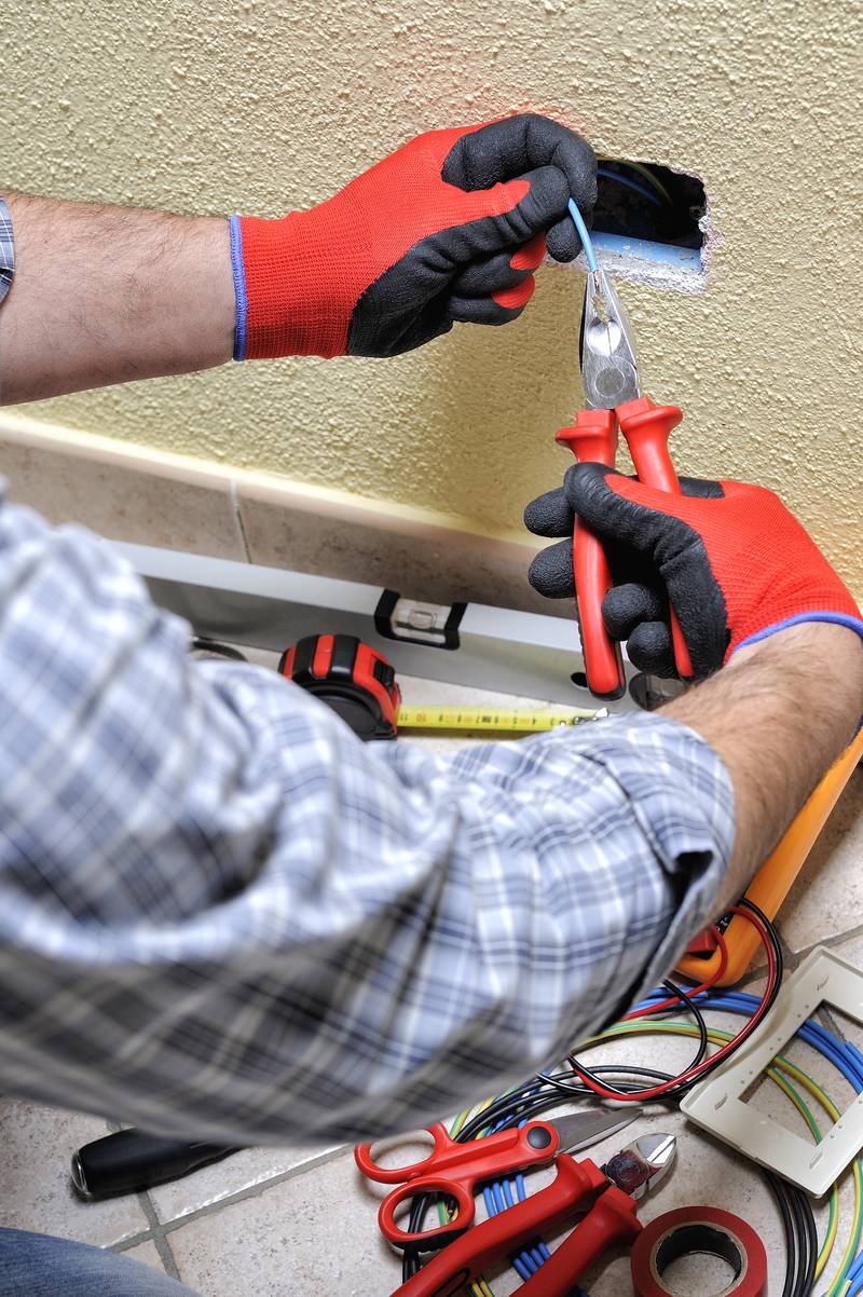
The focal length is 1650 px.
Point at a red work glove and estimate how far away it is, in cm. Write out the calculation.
Pixel: (414, 244)
Endpoints: (238, 322), (593, 164)
Apparent size = sqrt((593 - 238)^2 + (322 - 164)^2) = 389 px
True size ≈ 17.8 cm
Depth = focal length * true size / apparent size = 1650 * 17.8 / 389 = 75.5 cm
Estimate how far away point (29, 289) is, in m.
0.789
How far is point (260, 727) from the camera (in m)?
0.525
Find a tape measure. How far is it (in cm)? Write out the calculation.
Pixel: (382, 695)
Endpoints: (278, 665), (605, 713)
Apparent size = sqrt((605 - 278)^2 + (713 - 665)^2) = 331 px
True size ≈ 18.3 cm
Depth = focal length * true size / apparent size = 1650 * 18.3 / 331 = 91.2 cm
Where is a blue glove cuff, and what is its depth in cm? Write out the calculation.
Pixel: (238, 289)
Endpoints: (236, 217), (242, 359)
Apparent size = sqrt((242 - 236)^2 + (359 - 217)^2) = 142 px
True size ≈ 6.8 cm
Depth = focal length * true size / apparent size = 1650 * 6.8 / 142 = 79.0 cm
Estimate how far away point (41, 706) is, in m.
0.485
